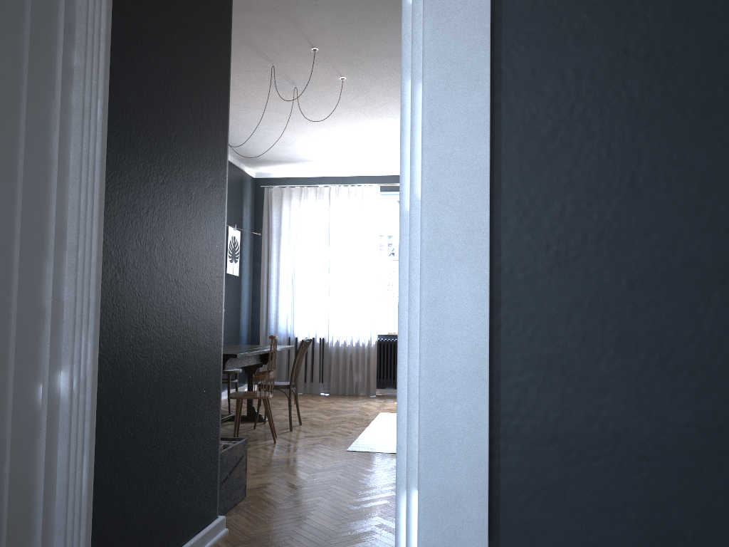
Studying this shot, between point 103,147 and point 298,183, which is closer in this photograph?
point 103,147

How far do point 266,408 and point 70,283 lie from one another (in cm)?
340

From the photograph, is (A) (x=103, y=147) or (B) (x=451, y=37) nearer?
(B) (x=451, y=37)

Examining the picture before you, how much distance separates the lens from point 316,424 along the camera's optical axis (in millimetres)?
5974

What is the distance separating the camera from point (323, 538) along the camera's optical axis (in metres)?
2.87

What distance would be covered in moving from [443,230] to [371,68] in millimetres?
4668

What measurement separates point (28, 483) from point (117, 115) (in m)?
1.14

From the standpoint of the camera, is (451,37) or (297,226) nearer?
(451,37)

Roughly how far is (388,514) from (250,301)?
581cm

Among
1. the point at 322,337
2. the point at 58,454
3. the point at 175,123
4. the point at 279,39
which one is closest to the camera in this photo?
the point at 58,454

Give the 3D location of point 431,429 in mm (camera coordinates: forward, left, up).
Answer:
(678, -71, -156)

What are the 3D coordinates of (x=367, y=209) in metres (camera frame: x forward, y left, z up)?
(8.34, -0.04, 0.98)

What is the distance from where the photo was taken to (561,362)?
0.69 m

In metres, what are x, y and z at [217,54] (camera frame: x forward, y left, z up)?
(2.86, 0.67, 1.04)

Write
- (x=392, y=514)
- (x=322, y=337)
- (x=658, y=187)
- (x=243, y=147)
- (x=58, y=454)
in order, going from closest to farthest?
(x=658, y=187), (x=58, y=454), (x=392, y=514), (x=243, y=147), (x=322, y=337)

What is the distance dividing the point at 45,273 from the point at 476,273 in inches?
56.9

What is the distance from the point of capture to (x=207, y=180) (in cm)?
276

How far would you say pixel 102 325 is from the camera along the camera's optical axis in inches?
77.3

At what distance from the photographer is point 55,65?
177cm

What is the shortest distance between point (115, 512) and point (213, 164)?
1502 mm

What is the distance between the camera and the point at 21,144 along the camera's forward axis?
164cm

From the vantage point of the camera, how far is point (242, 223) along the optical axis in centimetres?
838

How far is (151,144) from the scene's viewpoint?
7.44 ft
